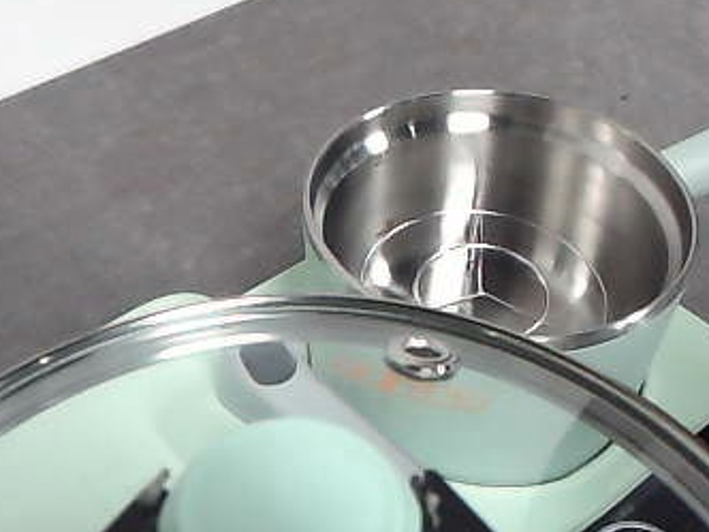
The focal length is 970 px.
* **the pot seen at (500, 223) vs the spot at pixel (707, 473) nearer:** the spot at pixel (707, 473)
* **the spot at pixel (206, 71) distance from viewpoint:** 71.7 centimeters
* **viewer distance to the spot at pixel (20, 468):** 17.5 centimeters
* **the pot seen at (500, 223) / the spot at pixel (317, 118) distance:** 24.7 centimeters
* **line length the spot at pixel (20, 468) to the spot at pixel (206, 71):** 57.4 centimeters
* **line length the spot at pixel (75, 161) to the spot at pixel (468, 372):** 50.3 centimeters
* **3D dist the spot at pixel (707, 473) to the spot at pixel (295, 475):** 8.3 centimeters
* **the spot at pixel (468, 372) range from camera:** 18.9 centimeters
